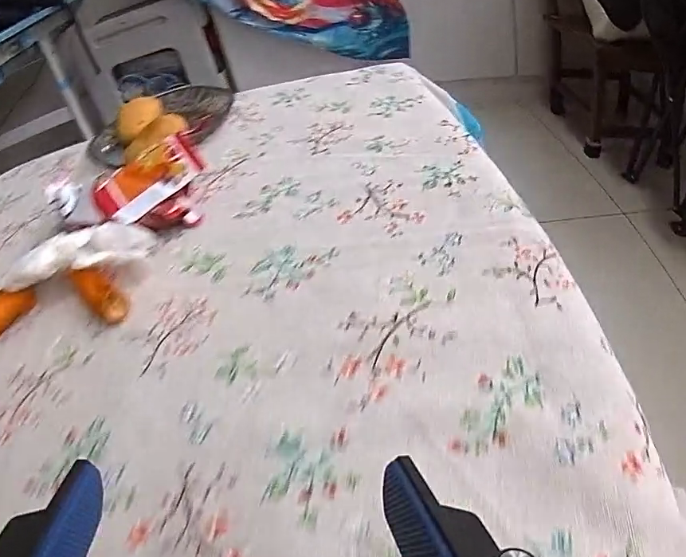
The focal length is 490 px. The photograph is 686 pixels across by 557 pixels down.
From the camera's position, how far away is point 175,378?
225 mm

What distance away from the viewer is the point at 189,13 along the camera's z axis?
106.7cm

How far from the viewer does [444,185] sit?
307mm

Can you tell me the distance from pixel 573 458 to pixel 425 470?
5.9cm

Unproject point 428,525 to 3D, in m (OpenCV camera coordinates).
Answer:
(0.019, 0.047, 0.087)

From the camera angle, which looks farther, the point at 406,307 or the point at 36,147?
the point at 36,147

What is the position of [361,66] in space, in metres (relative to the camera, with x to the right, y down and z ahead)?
(0.067, -0.545, 1.185)

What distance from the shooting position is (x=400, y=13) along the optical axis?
108.8 cm

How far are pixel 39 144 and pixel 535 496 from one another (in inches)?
67.91

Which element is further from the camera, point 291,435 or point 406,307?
point 406,307

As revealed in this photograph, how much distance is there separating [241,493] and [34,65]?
1551mm

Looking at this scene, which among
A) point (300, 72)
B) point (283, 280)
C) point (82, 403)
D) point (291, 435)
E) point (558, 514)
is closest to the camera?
point (558, 514)

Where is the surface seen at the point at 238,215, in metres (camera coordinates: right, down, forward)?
(-0.068, -0.043, 0.320)

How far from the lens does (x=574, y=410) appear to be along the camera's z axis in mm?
178

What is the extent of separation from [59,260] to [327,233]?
0.165 metres

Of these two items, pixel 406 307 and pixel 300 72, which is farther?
pixel 300 72

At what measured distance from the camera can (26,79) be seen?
1216 mm

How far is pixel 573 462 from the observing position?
0.532 feet

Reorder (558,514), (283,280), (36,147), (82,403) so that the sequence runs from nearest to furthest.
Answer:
(558,514) < (82,403) < (283,280) < (36,147)

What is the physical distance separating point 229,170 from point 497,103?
3.963ft

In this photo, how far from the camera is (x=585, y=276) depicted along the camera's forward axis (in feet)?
2.814

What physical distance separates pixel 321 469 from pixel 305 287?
0.106m

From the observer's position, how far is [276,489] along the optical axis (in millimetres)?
174
